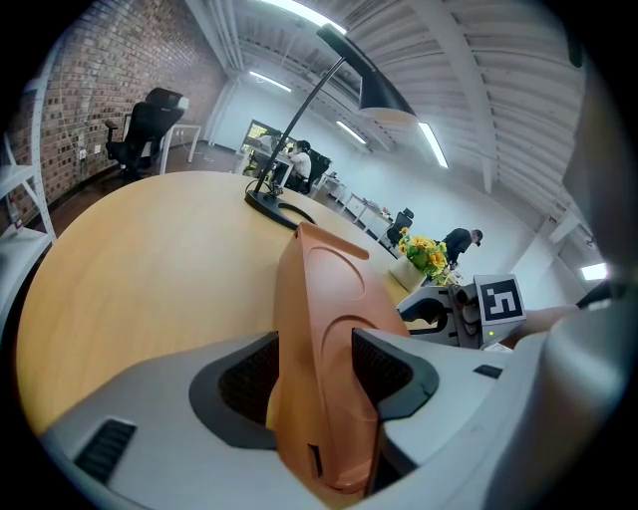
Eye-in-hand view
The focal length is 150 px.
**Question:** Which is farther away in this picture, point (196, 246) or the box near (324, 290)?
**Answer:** point (196, 246)

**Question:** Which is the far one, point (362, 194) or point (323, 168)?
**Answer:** point (362, 194)

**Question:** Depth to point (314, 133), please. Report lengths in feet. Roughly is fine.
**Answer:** 13

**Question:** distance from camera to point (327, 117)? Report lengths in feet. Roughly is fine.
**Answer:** 12

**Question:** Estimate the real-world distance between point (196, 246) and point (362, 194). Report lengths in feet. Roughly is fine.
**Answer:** 17

